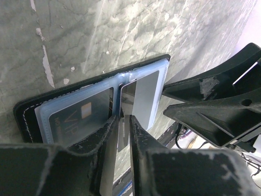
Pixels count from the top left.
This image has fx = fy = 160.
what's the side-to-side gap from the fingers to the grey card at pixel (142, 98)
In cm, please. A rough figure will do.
right by 1
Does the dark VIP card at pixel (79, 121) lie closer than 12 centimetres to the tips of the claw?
Yep
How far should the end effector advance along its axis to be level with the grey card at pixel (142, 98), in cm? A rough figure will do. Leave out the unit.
3
